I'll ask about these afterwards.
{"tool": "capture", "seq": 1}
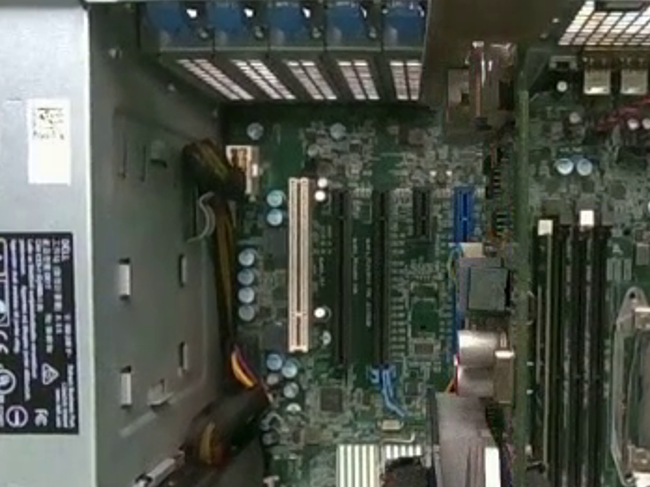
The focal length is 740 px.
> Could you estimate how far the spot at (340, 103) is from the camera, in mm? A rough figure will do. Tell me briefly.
I'd estimate 379 millimeters.
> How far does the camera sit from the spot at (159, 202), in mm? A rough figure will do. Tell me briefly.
It's about 304 millimeters away.
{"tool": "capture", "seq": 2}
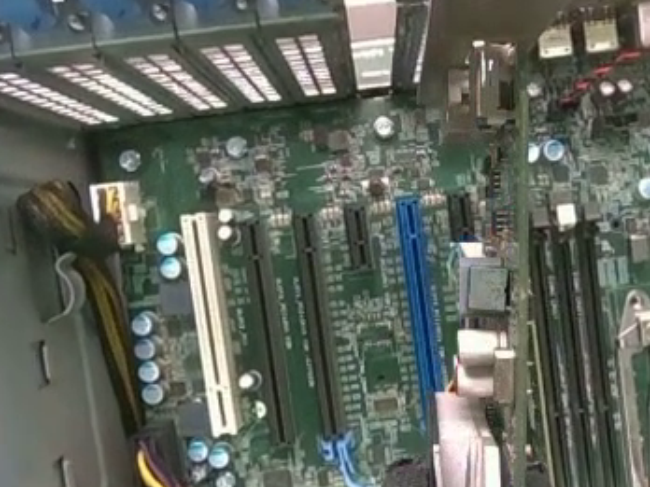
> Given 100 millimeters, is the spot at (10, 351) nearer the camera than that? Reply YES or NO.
NO.
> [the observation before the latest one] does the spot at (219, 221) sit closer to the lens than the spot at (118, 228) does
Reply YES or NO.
NO.
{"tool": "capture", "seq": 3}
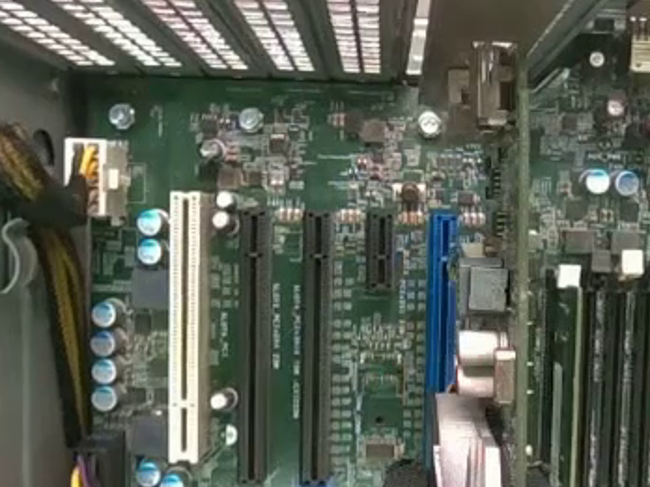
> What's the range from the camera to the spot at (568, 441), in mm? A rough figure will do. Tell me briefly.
That's 238 millimeters.
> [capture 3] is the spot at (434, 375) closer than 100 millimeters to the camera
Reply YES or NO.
NO.
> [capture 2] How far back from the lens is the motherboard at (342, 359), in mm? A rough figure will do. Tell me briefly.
297 millimeters or so.
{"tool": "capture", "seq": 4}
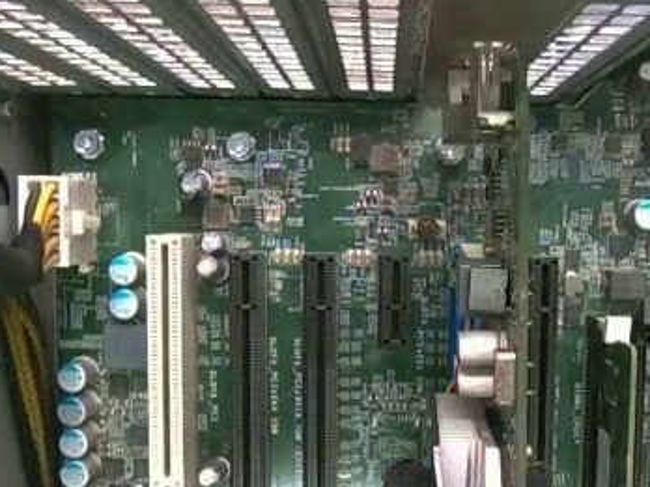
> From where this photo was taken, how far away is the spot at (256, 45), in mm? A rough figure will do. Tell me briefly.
Estimated at 150 millimeters.
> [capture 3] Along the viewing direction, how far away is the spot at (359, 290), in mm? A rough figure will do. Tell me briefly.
The spot at (359, 290) sits about 246 millimeters away.
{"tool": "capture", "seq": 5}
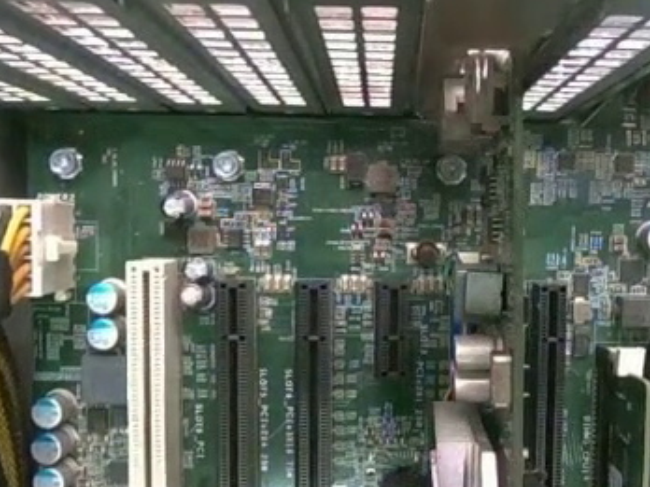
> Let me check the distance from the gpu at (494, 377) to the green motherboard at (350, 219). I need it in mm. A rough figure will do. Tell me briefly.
77 millimeters or so.
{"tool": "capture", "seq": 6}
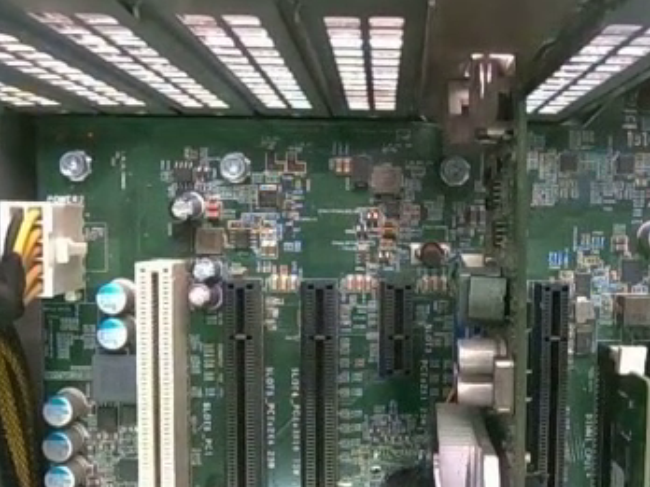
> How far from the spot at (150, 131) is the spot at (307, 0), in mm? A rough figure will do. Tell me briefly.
It's about 114 millimeters.
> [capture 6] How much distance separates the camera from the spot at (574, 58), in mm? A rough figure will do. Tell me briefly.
The spot at (574, 58) sits about 124 millimeters away.
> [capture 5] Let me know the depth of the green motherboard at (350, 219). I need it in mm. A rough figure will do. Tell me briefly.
That's 197 millimeters.
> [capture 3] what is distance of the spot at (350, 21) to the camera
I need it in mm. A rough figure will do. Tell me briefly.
178 millimeters.
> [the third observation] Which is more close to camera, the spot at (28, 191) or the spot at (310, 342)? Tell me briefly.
Closer: the spot at (28, 191)
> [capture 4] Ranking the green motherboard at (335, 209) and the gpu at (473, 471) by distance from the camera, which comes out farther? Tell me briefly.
The green motherboard, it's more distant.
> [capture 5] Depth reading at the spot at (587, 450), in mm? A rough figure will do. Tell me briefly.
It's about 192 millimeters away.
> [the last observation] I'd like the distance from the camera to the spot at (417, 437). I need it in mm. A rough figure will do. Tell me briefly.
199 millimeters or so.
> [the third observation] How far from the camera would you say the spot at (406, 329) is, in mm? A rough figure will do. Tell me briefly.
Maybe 245 millimeters.
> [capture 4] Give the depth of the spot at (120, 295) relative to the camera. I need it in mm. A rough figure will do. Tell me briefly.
208 millimeters or so.
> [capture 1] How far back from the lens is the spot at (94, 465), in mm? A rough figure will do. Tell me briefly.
Somewhere near 245 millimeters.
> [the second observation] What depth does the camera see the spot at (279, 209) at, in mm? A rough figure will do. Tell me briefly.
It's roughly 299 millimeters from the lens.
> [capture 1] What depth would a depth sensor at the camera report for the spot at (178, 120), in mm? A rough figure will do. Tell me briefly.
The spot at (178, 120) sits about 325 millimeters away.
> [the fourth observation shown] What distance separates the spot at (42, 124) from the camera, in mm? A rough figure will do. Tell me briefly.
About 216 millimeters.
